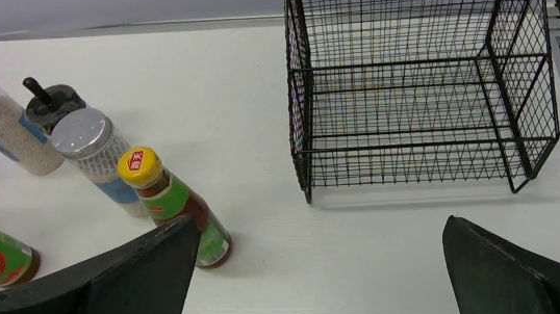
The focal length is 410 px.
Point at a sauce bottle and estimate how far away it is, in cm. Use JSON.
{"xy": [13, 259], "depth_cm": 45.8}
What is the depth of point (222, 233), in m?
0.450
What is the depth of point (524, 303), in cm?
8.8
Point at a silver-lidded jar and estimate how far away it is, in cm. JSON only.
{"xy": [86, 137], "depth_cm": 40.1}
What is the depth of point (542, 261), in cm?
9.7
